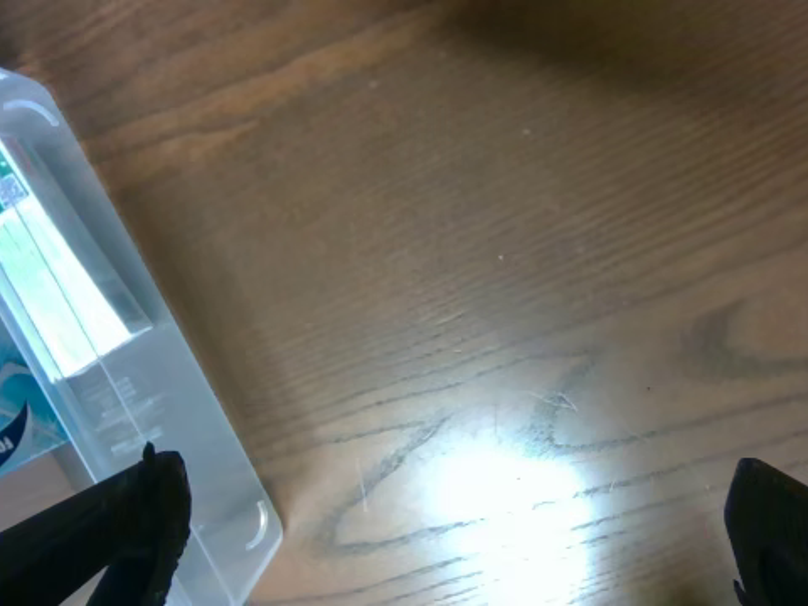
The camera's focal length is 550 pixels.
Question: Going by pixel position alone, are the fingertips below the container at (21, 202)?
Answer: Yes

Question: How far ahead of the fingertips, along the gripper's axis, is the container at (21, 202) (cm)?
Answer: About 19 cm

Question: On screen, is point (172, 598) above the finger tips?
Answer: No

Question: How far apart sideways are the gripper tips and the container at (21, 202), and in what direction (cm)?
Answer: Left: 22 cm

